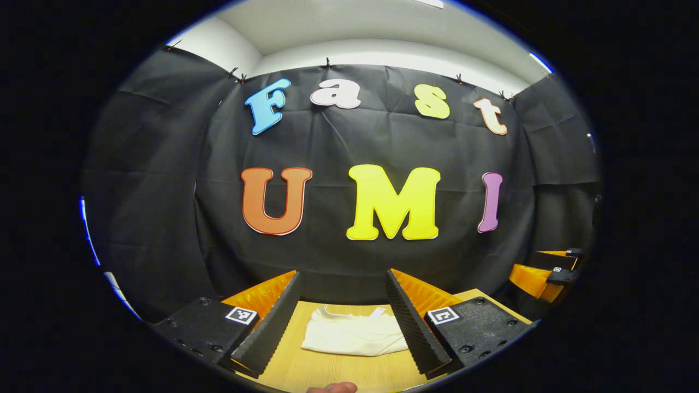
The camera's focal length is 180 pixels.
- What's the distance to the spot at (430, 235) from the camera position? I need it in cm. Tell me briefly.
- In this image, the depth of the spot at (430, 235) is roughly 61.4 centimeters.
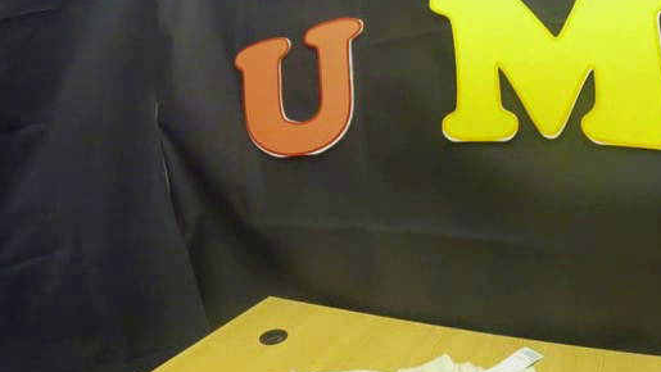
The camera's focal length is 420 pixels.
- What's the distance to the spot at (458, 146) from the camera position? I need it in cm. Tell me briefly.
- In this image, the depth of the spot at (458, 146) is roughly 62.0 centimeters.
